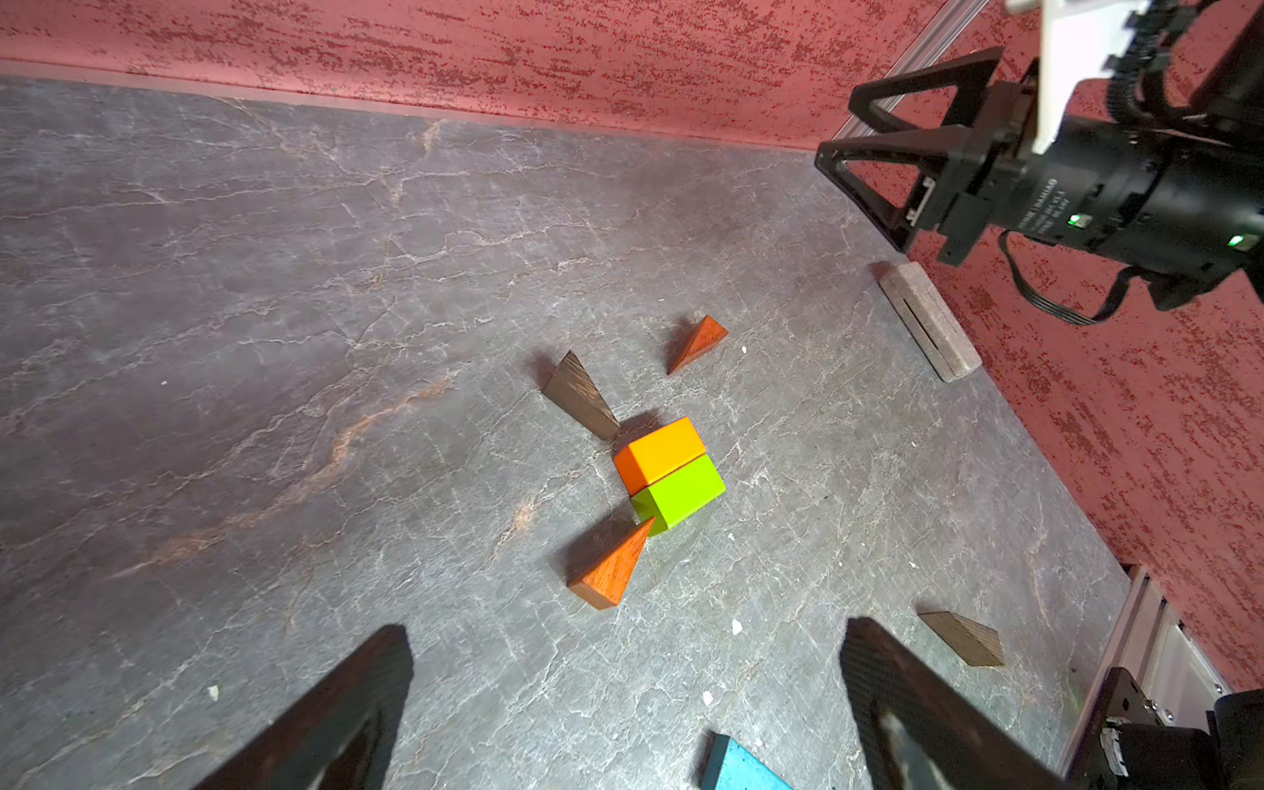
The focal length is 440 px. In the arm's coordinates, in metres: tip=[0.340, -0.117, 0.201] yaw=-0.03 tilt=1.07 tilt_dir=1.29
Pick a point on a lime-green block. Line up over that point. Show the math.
Lime-green block: at (691, 486)
Where the gripper would land: (486, 666)
Error right in the picture ≈ 0.122 m
Error up in the picture ≈ 0.104 m
Picture right, in the arm's axes = (cos(yaw), sin(yaw)) = (cos(-0.03), sin(-0.03)) = (1.000, -0.030)
Picture up, in the arm's axes = (-sin(yaw), cos(yaw)) = (0.030, 1.000)
Move = error right × picture right + error up × picture up = 0.122 × (1.000, -0.030) + 0.104 × (0.030, 1.000) = (0.125, 0.100) m
New position = tip + move = (0.340, -0.117) + (0.125, 0.100) = (0.465, -0.017) m
Length of the move = √(0.125² + 0.100²) = 0.160 m
Lined up already (within 0.02 m)? 0.160 ≥ 0.02, so no
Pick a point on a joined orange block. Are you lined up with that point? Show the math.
Joined orange block: at (673, 446)
Where the gripper would land: (486, 666)
Error right in the picture ≈ 0.108 m
Error up in the picture ≈ 0.130 m
Picture right, in the arm's axes = (cos(yaw), sin(yaw)) = (cos(-0.03), sin(-0.03)) = (1.000, -0.030)
Picture up, in the arm's axes = (-sin(yaw), cos(yaw)) = (0.030, 1.000)
Move = error right × picture right + error up × picture up = 0.108 × (1.000, -0.030) + 0.130 × (0.030, 1.000) = (0.112, 0.127) m
New position = tip + move = (0.340, -0.117) + (0.112, 0.127) = (0.452, 0.010) m
Length of the move = √(0.112² + 0.127²) = 0.169 m
Lined up (within 0.02 m)? 0.169 ≥ 0.02, so no
